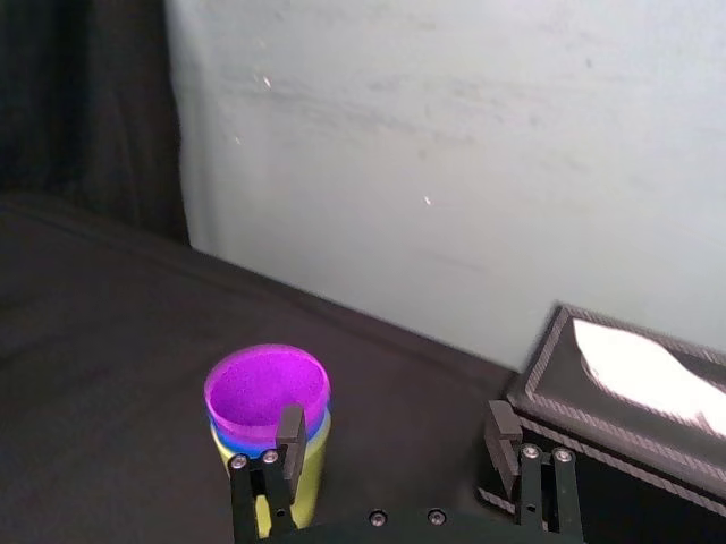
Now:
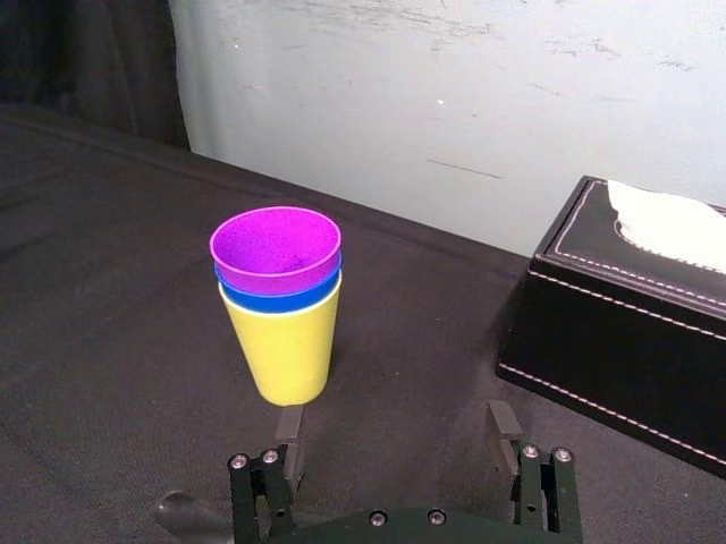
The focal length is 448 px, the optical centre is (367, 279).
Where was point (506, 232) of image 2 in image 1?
[492, 323]
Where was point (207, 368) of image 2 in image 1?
[195, 494]
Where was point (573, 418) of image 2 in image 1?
out of view
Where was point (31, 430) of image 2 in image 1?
out of view
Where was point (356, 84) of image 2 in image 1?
[349, 180]
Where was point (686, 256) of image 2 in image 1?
[649, 401]
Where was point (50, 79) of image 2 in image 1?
[60, 170]
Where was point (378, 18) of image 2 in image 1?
[369, 126]
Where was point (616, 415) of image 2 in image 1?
out of view
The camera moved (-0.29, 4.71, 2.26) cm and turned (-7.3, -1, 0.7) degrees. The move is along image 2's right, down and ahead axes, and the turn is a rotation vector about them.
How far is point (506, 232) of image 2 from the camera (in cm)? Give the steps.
Same point in image 1: (492, 323)
Lens distortion: small
Corrected for the turn = (492, 323) rotated by (7.3, 1, -0.7) degrees = (500, 264)
Shift in y = 264 − 232 = 32 px
Pixels from centre = 264 − 279 = -15 px
Depth = (focal length × move down − pixels from centre × move ahead) ÷ shift = (448 × 4.71 − (-15) × 2.26) ÷ 32 = (2110.08 − (-33.9)) ÷ 32 = 2143.98 ÷ 32 = 67.0 cm
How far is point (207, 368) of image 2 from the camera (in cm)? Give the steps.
Same point in image 1: (195, 494)
Lens distortion: small
Corrected for the turn = (195, 494) rotated by (7.3, 1, -0.7) degrees = (214, 428)
Shift in y = 428 − 368 = 60 px
Pixels from centre = 428 − 279 = 149 px
Depth = (focal length × move down − pixels from centre × move ahead) ÷ shift = (448 × 4.71 − 149 × 2.26) ÷ 60 = (2110.08 − 336.74) ÷ 60 = 1773.34 ÷ 60 = 29.6 cm
